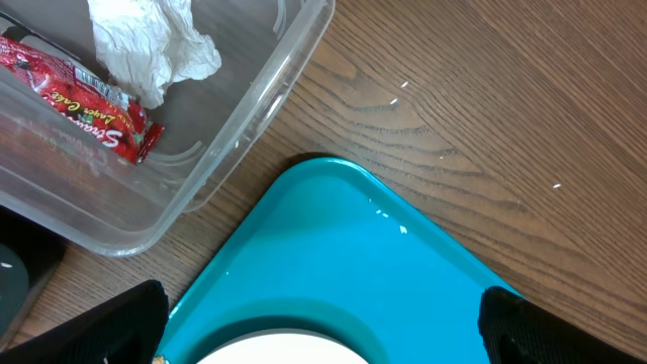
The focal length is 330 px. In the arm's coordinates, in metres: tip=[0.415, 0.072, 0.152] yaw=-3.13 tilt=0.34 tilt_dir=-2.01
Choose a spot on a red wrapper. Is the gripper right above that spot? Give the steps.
Red wrapper: pixel (93, 102)
Spot straight below the gripper: (291, 198)
Gap right in the picture ≈ -0.117 m
Gap up in the picture ≈ 0.064 m
Picture right, in the arm's axes = (cos(yaw), sin(yaw)) = (cos(-3.13), sin(-3.13)) = (-1.000, -0.012)
Picture up, in the arm's axes = (-sin(yaw), cos(yaw)) = (0.012, -1.000)
Move = gap right · picture right + gap up · picture up = -0.117 · (-1.000, -0.012) + 0.064 · (0.012, -1.000) = (0.118, -0.063) m
Target = tip + move = (0.415, 0.072) + (0.118, -0.063) = (0.533, 0.009) m
Length of the move = √(0.118² + (-0.063)²) = 0.134 m
Lined up (within 0.02 m)? 0.134 ≥ 0.02, so no
